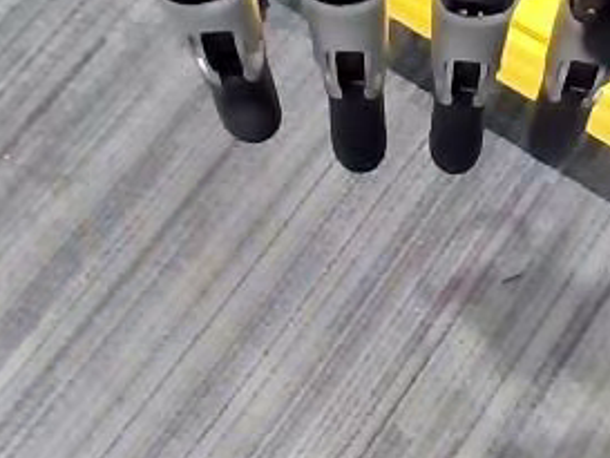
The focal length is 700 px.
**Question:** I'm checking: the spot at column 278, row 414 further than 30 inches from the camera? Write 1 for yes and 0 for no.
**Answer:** 0

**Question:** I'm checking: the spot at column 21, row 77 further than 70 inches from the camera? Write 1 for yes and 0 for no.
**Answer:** 0

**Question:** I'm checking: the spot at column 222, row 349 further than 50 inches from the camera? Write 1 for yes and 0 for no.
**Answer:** 0

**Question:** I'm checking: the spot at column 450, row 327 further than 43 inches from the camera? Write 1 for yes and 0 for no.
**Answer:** 0

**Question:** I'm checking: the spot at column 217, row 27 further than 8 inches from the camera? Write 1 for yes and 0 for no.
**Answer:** 0

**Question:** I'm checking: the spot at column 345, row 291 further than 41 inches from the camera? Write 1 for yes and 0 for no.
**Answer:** 0

